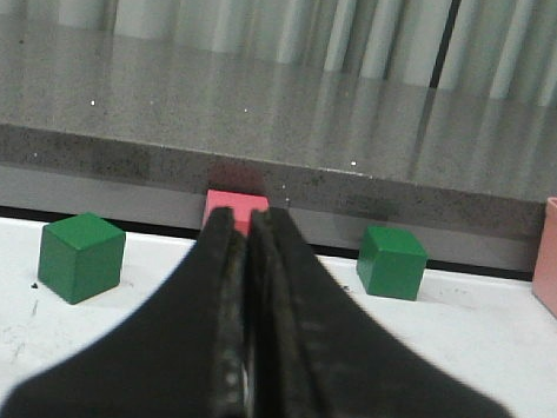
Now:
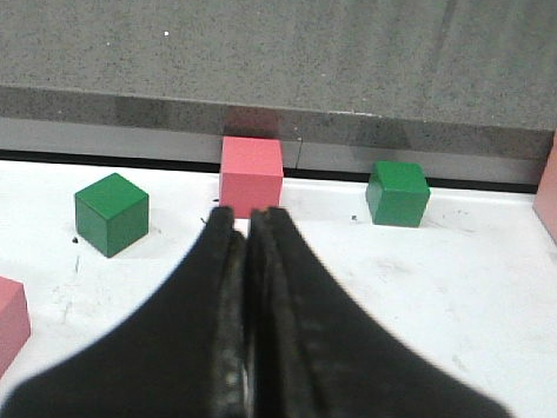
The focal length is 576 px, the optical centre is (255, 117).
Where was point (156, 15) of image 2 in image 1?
[141, 90]
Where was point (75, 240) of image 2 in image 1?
[35, 286]
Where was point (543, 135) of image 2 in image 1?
[535, 208]
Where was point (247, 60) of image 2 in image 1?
[233, 127]
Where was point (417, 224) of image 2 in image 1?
[414, 297]
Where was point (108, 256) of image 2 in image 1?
[72, 302]
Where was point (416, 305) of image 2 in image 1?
hidden
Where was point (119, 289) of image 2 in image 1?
[82, 333]
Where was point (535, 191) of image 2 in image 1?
[531, 277]
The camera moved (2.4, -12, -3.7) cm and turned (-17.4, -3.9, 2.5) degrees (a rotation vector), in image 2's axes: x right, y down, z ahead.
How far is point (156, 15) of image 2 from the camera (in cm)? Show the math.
In image 1: (141, 90)
Lens distortion: small
With the camera's turn undone = (141, 90) rotated by (17.4, 3.9, -2.5) degrees = (171, -88)
Parallax in y = -88 - 15 = -103 px
Pixels from centre = -88 - 117 = -205 px
Depth = (focal length * move down - pixels from centre * move ahead) / parallax = (576 * (-12) - (-205) * (-3.7)) / (-103) = (-6912 - 758.5) / (-103) = -7670.5 / (-103) = 74.5 cm
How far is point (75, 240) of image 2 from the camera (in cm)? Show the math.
In image 1: (35, 286)
Lens distortion: small
With the camera's turn undone = (35, 286) rotated by (17.4, 3.9, -2.5) degrees = (91, 113)
Parallax in y = 113 - 240 = -127 px
Pixels from centre = 113 - 117 = -4 px
Depth = (focal length * move down - pixels from centre * move ahead) / parallax = (576 * (-12) - (-4) * (-3.7)) / (-127) = (-6912 - 14.8) / (-127) = -6926.8 / (-127) = 54.5 cm
